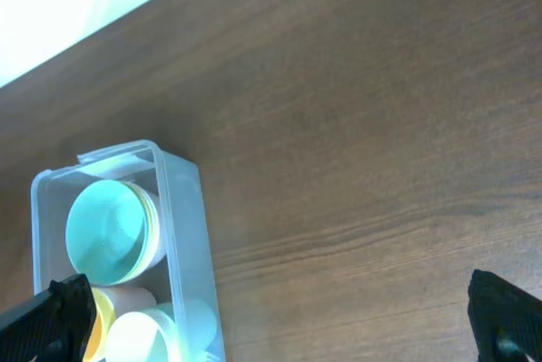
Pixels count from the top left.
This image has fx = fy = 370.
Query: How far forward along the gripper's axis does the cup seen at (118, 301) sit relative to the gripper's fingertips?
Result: 22.1 cm
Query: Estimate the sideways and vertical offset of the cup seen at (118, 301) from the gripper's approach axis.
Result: 16.4 cm left, 23.0 cm down
